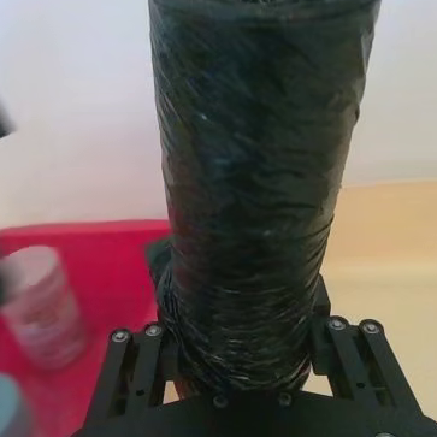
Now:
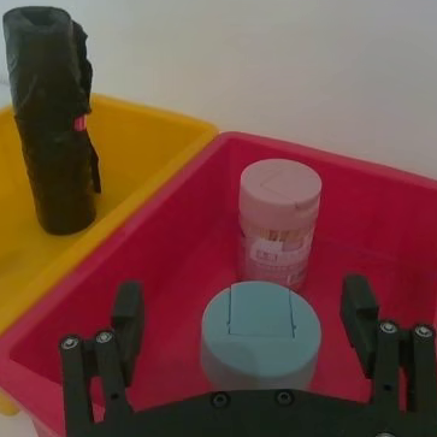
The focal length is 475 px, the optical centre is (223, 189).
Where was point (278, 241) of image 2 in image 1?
[32, 323]
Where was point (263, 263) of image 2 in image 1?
[32, 343]
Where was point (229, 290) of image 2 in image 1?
out of view
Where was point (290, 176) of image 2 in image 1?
[32, 262]
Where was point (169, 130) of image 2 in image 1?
out of view
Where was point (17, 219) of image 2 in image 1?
out of view
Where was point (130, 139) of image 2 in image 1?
out of view
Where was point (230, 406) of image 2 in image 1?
on the gripper
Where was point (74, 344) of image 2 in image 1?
on the gripper
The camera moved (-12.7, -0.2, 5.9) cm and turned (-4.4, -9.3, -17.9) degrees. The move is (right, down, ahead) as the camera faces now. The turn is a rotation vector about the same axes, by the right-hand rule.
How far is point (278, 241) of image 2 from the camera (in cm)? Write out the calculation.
Same point in image 1: (32, 323)
Lens distortion: small
Without the rotation = (32, 323) rotated by (4.4, 9.3, 17.9) degrees = (94, 230)
Disparity in x = 94 − 278 = -184 px
Pixels from centre = 94 − 223 = -129 px
Depth = (focal length × move right − pixels from centre × move ahead) ÷ disparity = (475 × (-12.7) − (-129) × 5.9) ÷ (-184) = (-6032.5 − (-761.1)) ÷ (-184) = -5271.4 ÷ (-184) = 28.6 cm
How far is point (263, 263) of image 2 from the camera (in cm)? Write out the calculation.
Same point in image 1: (32, 343)
Lens distortion: small
Without the rotation = (32, 343) rotated by (4.4, 9.3, 17.9) degrees = (89, 247)
Disparity in x = 89 − 263 = -174 px
Pixels from centre = 89 − 223 = -134 px
Depth = (focal length × move right − pixels from centre × move ahead) ÷ disparity = (475 × (-12.7) − (-134) × 5.9) ÷ (-174) = (-6032.5 − (-790.6)) ÷ (-174) = -5241.9 ÷ (-174) = 30.1 cm
